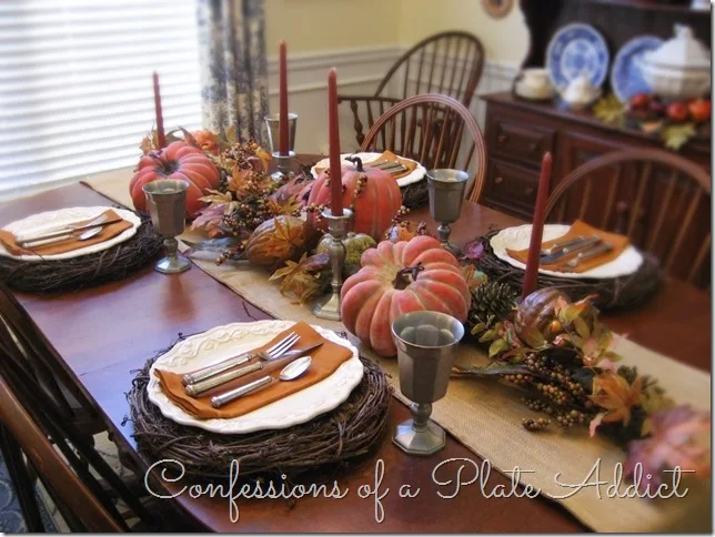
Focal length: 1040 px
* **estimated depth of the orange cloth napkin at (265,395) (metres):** 1.35
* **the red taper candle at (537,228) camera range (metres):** 1.23
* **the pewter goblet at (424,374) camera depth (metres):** 1.25
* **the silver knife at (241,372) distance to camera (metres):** 1.39
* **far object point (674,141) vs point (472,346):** point (472,346)
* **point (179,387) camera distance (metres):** 1.35
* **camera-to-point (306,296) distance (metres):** 1.70
